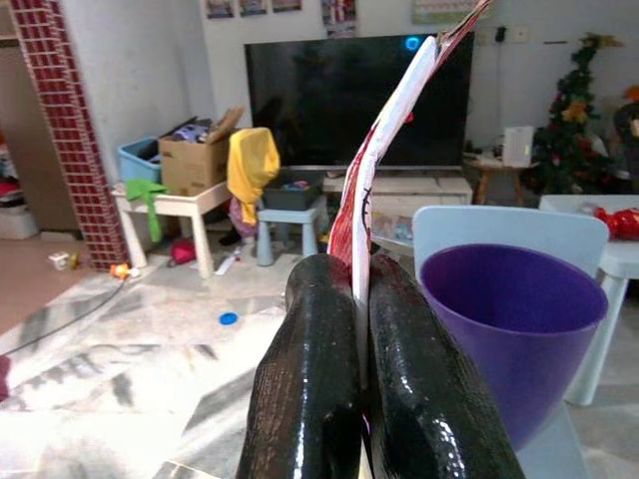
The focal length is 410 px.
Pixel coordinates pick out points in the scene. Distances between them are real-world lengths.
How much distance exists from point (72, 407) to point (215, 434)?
47.6cm

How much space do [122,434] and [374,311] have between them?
1311 millimetres

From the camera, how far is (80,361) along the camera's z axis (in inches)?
55.56

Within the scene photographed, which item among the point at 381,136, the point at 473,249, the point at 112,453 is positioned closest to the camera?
the point at 381,136

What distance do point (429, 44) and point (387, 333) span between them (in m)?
0.06

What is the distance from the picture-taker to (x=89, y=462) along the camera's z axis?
41.67 inches

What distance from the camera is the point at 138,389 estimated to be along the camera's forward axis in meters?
1.28

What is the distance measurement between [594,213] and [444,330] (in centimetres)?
127.4

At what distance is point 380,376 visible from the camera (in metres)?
0.06

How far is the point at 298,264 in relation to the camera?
0.09 m

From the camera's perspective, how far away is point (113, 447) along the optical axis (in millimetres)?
1095

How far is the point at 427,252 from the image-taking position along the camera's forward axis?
2.878ft

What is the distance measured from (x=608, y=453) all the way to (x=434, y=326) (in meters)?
1.26

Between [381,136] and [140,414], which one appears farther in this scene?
[140,414]

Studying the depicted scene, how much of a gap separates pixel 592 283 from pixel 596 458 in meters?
0.58

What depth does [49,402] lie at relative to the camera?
125.1 cm

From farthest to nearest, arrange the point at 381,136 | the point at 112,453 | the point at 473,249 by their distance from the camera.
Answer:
the point at 112,453, the point at 473,249, the point at 381,136

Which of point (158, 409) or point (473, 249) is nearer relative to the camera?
point (473, 249)

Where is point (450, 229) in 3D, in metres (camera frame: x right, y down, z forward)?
(0.274, -0.022, 0.856)

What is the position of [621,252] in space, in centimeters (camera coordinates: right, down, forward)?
(73.0, 3.3, 98.0)

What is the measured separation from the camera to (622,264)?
950 mm

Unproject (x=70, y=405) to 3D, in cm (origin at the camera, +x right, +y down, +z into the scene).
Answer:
(-76.3, 50.7, 123.4)

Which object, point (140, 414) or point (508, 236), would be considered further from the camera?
point (140, 414)
